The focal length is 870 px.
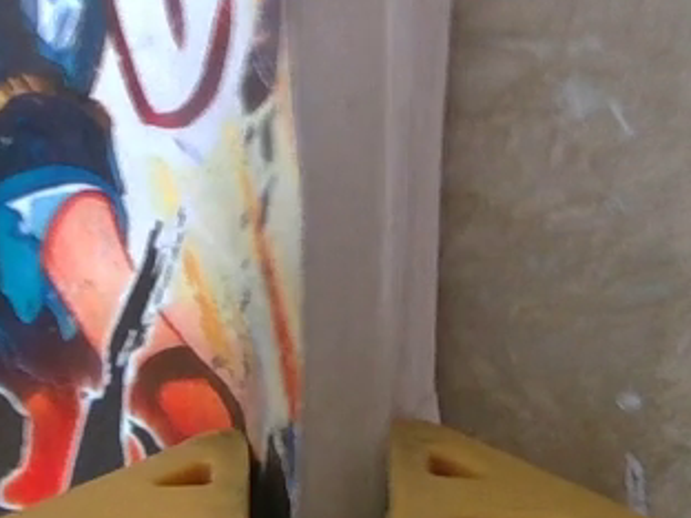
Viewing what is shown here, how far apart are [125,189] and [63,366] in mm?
25

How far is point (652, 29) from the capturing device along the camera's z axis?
89 millimetres

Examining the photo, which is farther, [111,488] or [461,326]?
[461,326]

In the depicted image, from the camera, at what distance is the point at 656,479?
0.312ft

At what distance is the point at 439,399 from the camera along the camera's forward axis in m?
0.106

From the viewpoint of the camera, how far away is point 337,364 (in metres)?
0.088

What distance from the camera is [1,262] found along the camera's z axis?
0.118m

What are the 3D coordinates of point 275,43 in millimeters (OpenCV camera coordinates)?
(-7, -23, 92)

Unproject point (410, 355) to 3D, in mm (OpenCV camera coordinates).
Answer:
(7, 11, 101)

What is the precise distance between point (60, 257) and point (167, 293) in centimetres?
1.8

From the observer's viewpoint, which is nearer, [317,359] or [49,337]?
[317,359]

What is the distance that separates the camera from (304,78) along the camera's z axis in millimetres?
85

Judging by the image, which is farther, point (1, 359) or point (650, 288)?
point (1, 359)

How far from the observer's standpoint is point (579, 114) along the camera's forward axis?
0.308ft

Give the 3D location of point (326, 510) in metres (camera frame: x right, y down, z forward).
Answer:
(-0.002, 0.024, 0.087)

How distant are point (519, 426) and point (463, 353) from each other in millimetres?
10

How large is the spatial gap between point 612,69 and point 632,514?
4.4 cm

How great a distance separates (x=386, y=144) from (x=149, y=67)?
1.32 inches

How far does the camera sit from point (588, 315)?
0.096 metres

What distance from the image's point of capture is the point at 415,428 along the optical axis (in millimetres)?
93
